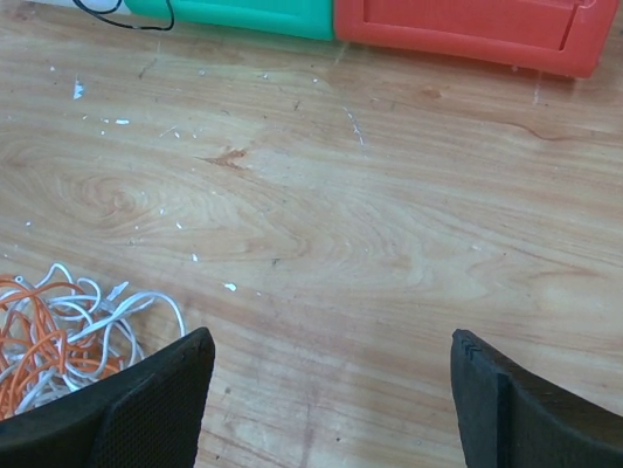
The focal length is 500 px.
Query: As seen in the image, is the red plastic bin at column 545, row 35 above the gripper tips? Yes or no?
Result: yes
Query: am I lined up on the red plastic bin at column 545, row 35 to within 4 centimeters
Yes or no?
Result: no
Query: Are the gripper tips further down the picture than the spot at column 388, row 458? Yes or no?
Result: no
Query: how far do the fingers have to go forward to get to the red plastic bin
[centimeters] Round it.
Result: around 13 centimeters
